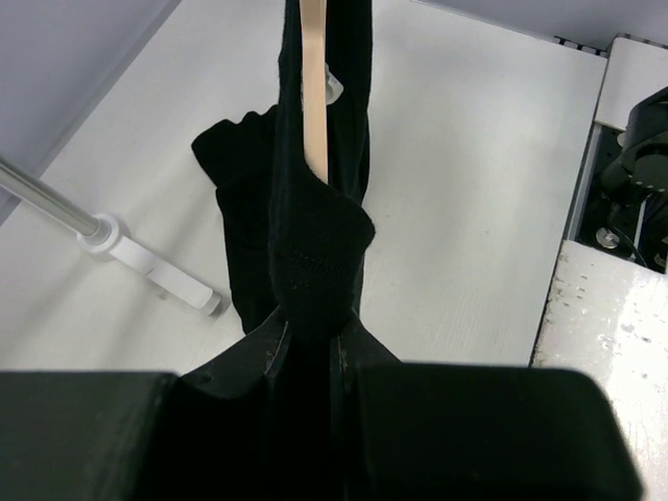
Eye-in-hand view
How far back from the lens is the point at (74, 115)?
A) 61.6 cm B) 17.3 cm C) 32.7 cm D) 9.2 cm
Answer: A) 61.6 cm
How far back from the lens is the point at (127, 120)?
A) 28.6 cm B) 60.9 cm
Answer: B) 60.9 cm
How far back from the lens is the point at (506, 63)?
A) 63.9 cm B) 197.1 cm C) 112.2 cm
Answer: A) 63.9 cm
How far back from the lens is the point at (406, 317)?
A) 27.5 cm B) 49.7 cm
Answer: B) 49.7 cm
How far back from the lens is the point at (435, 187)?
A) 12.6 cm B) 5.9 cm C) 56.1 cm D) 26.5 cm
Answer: C) 56.1 cm
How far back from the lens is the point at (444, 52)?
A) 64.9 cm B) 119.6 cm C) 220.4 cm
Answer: A) 64.9 cm
